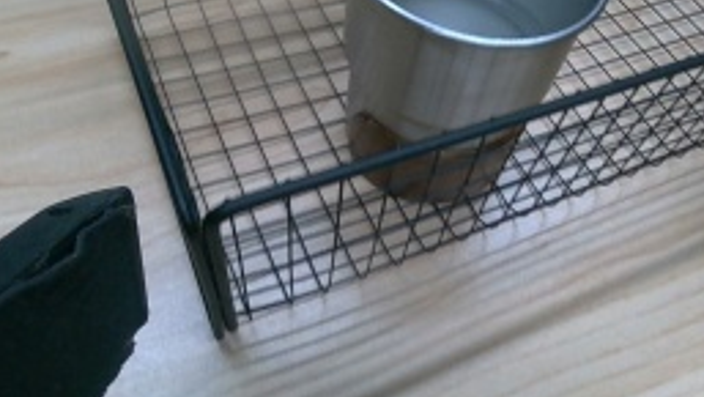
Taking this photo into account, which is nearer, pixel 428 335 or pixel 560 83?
pixel 428 335

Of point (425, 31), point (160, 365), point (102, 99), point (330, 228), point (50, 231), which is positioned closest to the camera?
point (50, 231)

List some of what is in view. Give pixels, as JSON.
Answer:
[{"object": "cup", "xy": [469, 20]}]

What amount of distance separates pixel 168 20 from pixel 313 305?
142 millimetres

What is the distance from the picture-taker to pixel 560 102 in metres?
0.145

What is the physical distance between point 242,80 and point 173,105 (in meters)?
0.029

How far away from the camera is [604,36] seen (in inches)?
10.67

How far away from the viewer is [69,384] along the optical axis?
2.79 inches

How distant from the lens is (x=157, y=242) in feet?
0.675

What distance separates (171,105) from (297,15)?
0.235 feet

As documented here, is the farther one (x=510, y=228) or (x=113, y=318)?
(x=510, y=228)

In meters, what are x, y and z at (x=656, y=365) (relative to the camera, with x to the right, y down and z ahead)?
(0.102, 0.056, 0.198)

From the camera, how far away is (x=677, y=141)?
0.804ft

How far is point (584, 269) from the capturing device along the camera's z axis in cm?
21.3

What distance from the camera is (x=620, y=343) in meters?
0.200

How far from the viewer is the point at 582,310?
205mm

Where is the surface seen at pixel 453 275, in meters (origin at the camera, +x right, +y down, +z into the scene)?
(0.036, 0.027, 0.208)
